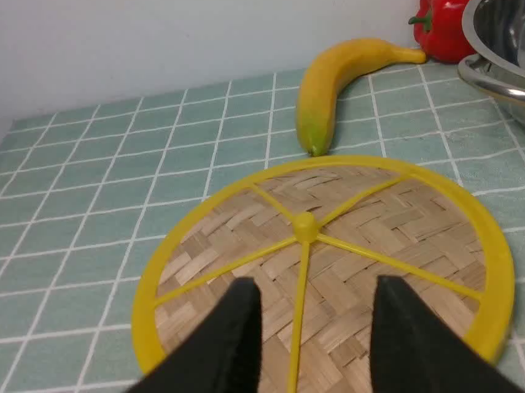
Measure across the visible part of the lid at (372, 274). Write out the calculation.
Actual size ≈ 21.7 cm
Edges: (142, 274), (514, 274)
Size in pixels = 514 − 142 = 372 px
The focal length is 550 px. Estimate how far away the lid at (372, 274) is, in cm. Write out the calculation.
Distance from the camera = focal length × actual size ÷ size in pixels = 550 × 21.7 ÷ 372 = 32.1 cm
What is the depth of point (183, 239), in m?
0.361
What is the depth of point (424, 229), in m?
0.317
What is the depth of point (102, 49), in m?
0.550
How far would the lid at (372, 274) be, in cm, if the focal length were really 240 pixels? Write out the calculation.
Distance from the camera = focal length × actual size ÷ size in pixels = 240 × 21.7 ÷ 372 = 14.0 cm
